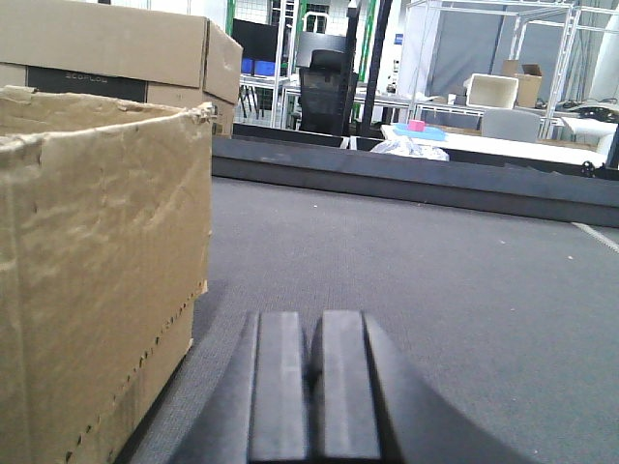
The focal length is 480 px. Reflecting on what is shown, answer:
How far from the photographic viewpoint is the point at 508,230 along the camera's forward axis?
82.4cm

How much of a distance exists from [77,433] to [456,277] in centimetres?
49.1

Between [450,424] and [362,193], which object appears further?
[362,193]

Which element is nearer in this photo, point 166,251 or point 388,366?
point 388,366

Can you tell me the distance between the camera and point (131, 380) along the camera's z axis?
0.27m

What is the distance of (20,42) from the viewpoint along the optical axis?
947mm

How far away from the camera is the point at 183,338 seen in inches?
14.49

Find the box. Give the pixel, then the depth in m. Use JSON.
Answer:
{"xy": [98, 271], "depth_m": 0.206}

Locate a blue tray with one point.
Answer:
(427, 133)

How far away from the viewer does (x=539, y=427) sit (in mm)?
353

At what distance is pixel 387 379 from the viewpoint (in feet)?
0.28

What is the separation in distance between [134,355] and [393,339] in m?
0.26

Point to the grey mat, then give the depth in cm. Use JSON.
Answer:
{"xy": [436, 271], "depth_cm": 62.0}

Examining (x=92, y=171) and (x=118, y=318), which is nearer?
(x=92, y=171)

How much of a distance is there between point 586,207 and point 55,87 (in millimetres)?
1100

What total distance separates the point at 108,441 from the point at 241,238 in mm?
423

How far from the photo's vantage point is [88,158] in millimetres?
188

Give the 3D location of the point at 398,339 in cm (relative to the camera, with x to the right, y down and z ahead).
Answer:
(8.6, 11.7, 45.2)

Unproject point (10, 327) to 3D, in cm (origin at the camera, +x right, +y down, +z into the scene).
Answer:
(-9.6, 3.6, 15.4)

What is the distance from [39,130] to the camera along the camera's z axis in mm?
370
